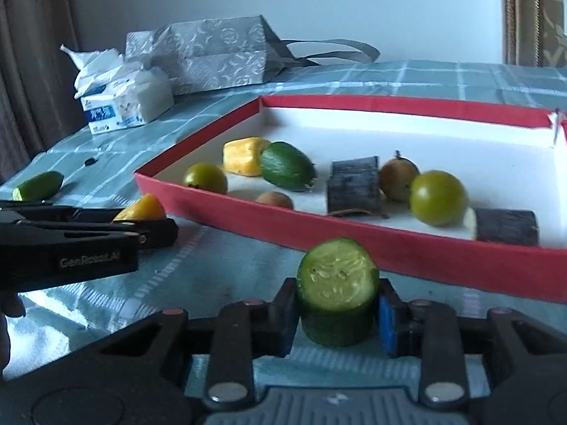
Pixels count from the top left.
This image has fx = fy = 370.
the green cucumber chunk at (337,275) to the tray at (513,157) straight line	8.7 inches
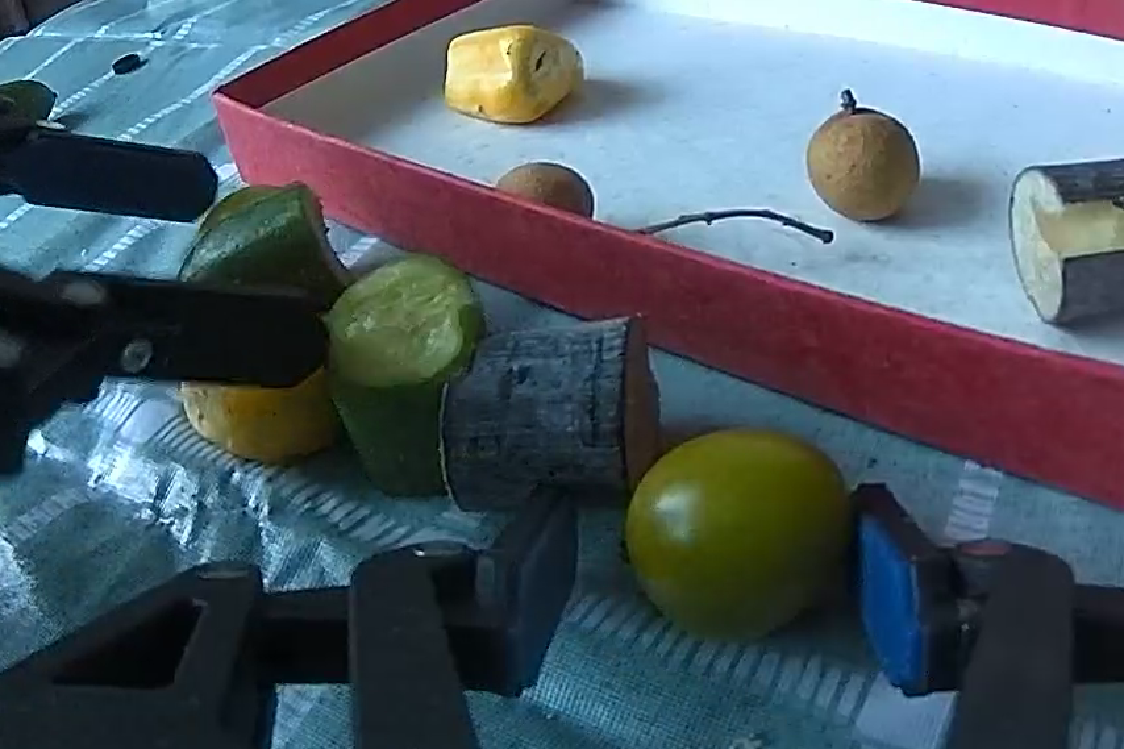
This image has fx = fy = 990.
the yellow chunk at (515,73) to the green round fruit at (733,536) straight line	8.2 inches
